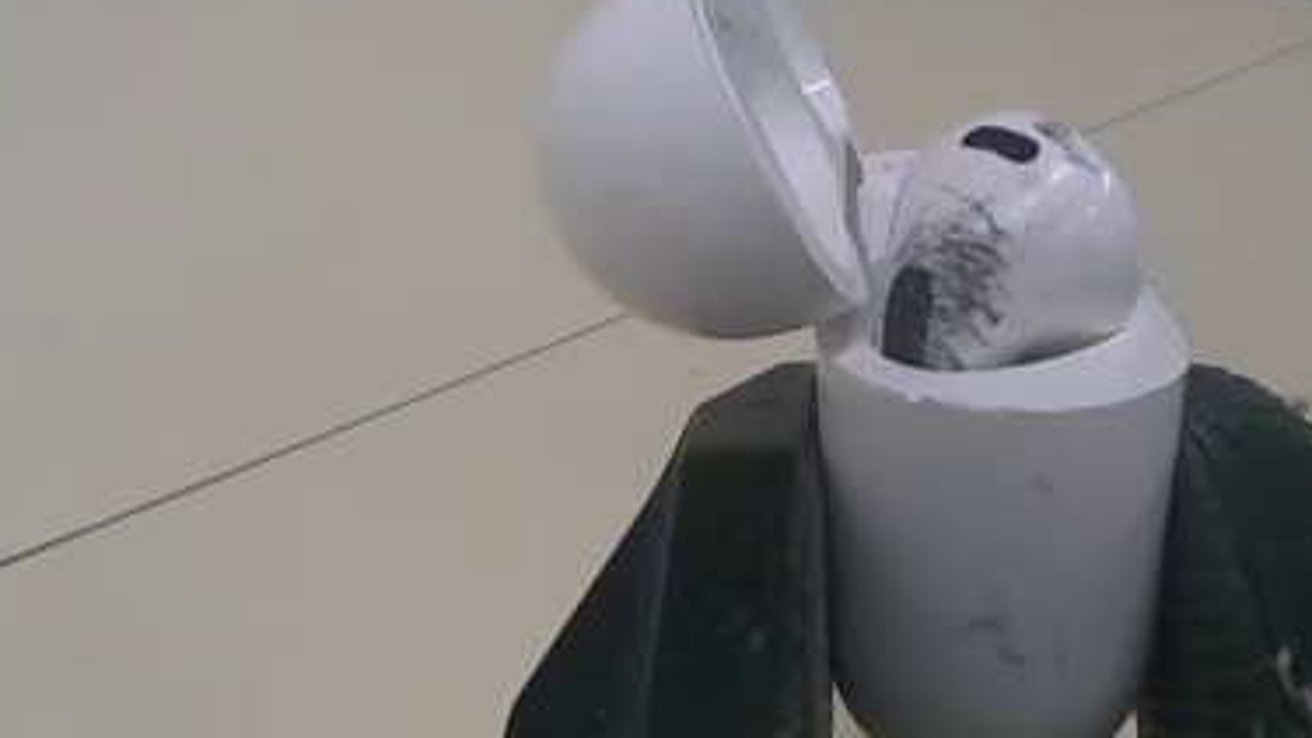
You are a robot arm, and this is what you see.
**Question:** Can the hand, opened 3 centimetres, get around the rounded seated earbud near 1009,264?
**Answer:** Yes

